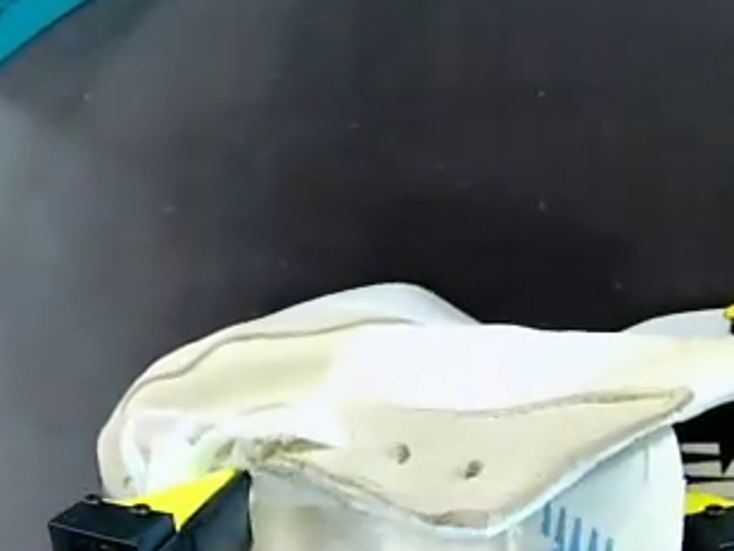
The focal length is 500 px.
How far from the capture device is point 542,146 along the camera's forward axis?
6.54 inches

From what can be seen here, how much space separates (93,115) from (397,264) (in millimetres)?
229

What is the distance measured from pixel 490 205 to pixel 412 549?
124mm

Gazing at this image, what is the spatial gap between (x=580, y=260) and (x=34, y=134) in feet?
1.239

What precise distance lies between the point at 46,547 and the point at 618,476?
0.448 m

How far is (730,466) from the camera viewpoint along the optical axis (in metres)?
0.105

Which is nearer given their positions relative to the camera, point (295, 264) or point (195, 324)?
point (295, 264)

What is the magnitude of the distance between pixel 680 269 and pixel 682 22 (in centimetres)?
9.5

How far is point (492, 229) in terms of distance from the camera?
0.568 ft

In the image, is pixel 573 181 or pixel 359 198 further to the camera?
pixel 359 198

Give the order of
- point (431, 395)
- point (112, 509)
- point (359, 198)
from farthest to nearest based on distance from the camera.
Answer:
point (359, 198) → point (431, 395) → point (112, 509)

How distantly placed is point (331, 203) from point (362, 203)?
14 millimetres

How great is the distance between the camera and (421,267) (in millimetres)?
184

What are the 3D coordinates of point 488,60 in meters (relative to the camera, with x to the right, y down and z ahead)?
(0.044, -0.082, 0.175)

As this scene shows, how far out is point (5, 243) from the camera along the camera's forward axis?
32.6cm

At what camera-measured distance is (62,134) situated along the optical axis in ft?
0.957

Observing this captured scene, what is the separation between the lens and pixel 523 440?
2.76 inches

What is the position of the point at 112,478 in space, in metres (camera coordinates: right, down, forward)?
(-0.085, 0.065, 0.140)

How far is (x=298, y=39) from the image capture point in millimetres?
211

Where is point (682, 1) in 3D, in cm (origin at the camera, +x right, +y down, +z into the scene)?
(11.6, -10.7, 14.3)

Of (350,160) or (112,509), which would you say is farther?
(350,160)

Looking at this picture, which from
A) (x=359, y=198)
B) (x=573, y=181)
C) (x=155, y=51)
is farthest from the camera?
(x=155, y=51)

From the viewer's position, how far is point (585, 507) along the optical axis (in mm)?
68
